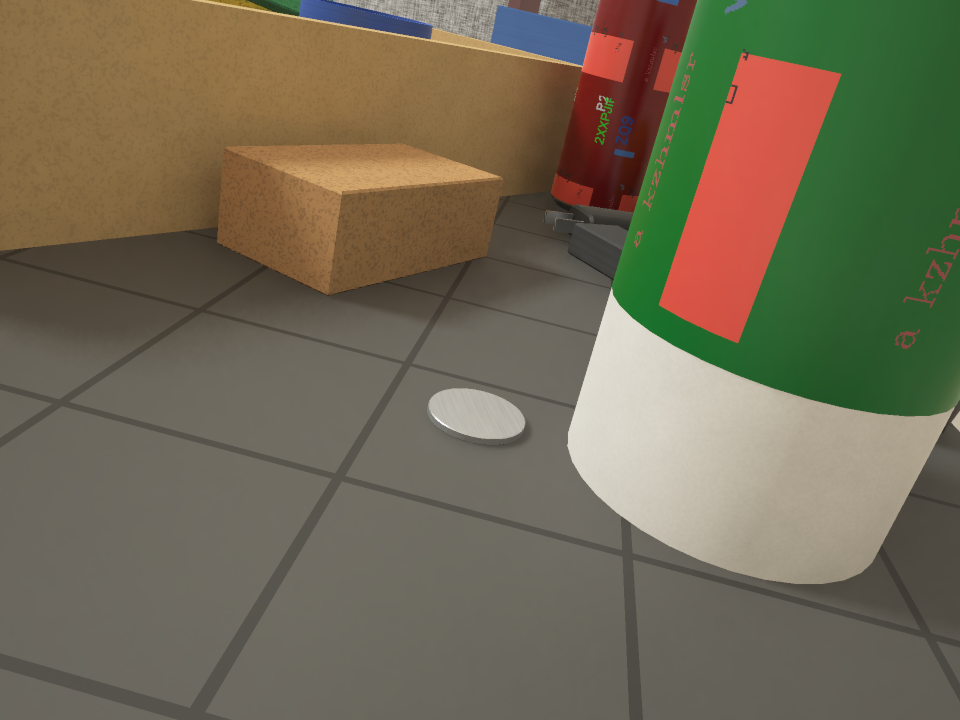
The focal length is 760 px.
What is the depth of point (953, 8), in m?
0.112
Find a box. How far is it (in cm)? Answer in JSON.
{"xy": [353, 211], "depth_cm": 23.4}
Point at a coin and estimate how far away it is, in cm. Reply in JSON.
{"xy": [476, 416], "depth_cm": 18.5}
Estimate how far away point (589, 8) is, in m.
3.067
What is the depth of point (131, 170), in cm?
24.3
